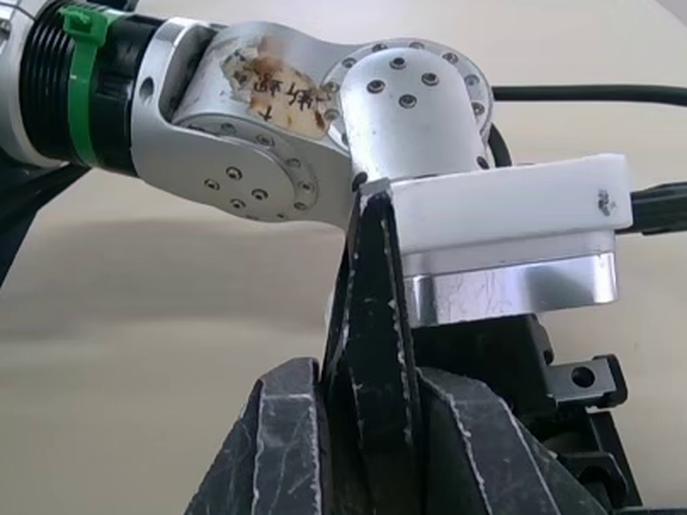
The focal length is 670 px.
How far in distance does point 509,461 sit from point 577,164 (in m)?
0.059

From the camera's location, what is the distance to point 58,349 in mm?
250

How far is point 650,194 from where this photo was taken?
0.117 metres

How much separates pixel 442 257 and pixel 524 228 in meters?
0.014

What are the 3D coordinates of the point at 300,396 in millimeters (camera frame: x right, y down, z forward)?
(-5, 16, 76)

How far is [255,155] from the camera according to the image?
0.702 feet

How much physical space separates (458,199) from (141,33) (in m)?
0.150

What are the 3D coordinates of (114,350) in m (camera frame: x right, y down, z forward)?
(-0.085, 0.035, 0.248)

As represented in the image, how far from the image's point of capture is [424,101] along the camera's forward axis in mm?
198

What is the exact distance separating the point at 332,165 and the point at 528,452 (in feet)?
0.502

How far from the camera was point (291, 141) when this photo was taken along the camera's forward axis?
21.0 cm

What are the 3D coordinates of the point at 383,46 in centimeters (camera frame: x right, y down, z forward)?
(1.3, -6.5, 21.2)

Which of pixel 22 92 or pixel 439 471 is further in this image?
pixel 22 92

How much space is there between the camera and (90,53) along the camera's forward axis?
0.216 metres

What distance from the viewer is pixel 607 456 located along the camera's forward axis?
4.79 inches

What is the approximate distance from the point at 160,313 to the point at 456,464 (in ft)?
0.684

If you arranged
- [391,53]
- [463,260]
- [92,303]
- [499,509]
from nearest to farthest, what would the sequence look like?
[499,509] < [463,260] < [391,53] < [92,303]

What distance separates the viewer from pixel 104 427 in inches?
8.65

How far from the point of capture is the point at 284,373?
0.085 m

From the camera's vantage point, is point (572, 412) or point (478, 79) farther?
point (478, 79)

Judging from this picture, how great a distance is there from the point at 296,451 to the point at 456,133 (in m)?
0.142

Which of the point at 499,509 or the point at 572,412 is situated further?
the point at 572,412

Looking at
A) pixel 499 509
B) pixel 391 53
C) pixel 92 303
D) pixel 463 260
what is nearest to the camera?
pixel 499 509
